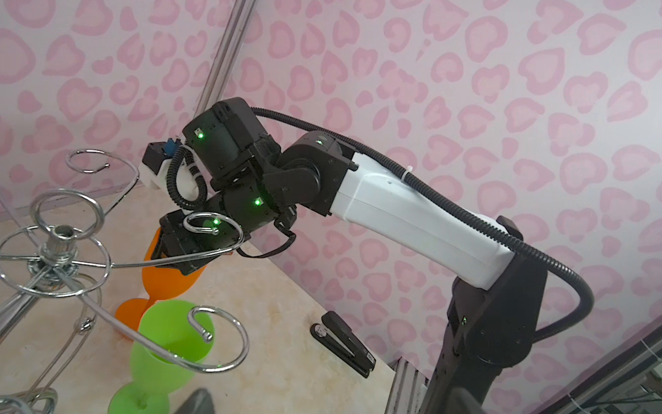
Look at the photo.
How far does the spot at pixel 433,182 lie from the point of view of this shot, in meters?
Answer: 0.724 meters.
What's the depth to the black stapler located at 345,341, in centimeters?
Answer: 70.6 centimeters.
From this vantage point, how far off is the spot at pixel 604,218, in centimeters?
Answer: 62.5 centimeters.
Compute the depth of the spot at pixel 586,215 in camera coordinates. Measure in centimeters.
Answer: 63.4 centimeters.
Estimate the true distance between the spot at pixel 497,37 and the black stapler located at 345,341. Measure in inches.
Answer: 24.4 inches.
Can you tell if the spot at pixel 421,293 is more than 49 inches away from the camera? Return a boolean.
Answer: False
